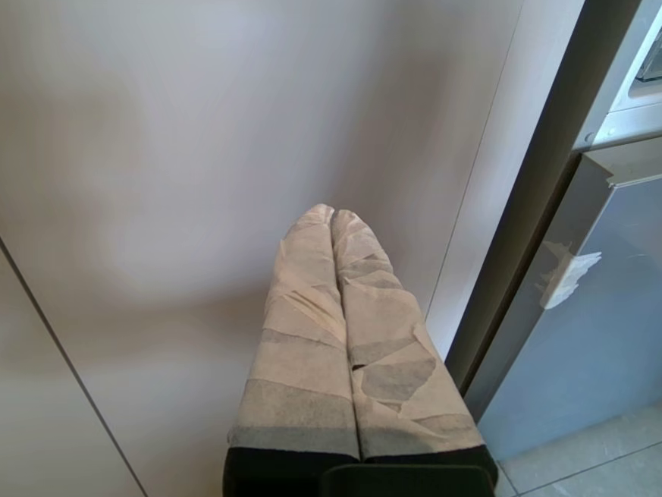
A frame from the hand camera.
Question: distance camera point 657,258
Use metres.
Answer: Close to 0.662 metres.

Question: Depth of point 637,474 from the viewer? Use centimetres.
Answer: 113.3 centimetres, roughly.

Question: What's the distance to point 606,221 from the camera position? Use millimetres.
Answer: Point 606,221 sits about 547 millimetres away.

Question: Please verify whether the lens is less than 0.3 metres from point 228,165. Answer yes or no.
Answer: No

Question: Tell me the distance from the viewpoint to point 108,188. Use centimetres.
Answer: Close to 38.0 centimetres.

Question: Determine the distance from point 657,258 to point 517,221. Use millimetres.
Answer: roughly 185 millimetres

